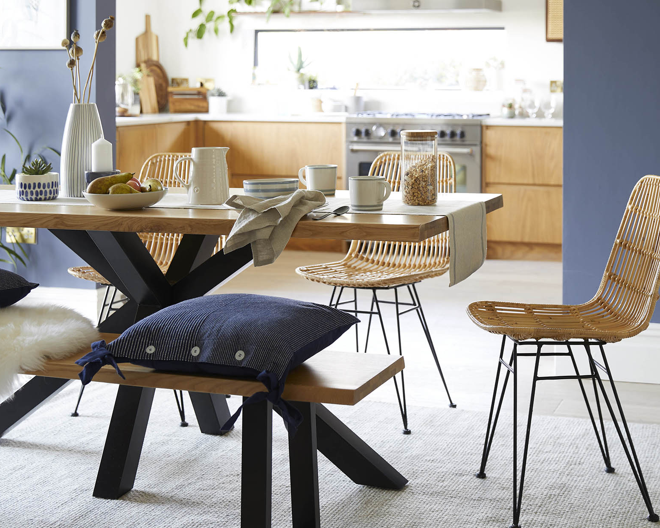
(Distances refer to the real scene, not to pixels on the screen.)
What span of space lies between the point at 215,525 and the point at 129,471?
12.9 inches

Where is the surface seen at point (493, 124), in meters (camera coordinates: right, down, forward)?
(1.04, -0.89, 5.87)

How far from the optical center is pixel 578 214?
11.6 feet

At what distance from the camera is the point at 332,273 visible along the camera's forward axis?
314cm

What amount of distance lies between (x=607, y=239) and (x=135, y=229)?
2.02 meters

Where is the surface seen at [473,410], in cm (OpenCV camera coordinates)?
(49, 50, 316)

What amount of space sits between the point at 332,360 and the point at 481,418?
3.58 feet

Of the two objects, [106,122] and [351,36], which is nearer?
[106,122]

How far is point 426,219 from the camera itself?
2112 millimetres

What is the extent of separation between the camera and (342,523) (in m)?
2.32

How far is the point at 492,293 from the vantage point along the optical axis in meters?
4.99

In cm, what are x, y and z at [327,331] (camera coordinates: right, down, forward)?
(0, 15, 205)

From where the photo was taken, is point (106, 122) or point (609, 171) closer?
point (609, 171)

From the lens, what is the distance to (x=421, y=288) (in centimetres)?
521

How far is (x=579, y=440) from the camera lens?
285cm

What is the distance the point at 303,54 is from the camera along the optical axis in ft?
22.8

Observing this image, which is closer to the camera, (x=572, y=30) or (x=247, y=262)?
(x=247, y=262)

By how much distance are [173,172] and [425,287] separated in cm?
201

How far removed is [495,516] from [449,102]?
4.67 m

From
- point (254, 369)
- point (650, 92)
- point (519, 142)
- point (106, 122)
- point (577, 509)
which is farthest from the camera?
point (519, 142)

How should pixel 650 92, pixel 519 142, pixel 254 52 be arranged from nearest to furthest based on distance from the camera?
pixel 650 92
pixel 519 142
pixel 254 52

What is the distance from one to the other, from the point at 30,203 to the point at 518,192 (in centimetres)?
398

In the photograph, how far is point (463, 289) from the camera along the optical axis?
5141 mm
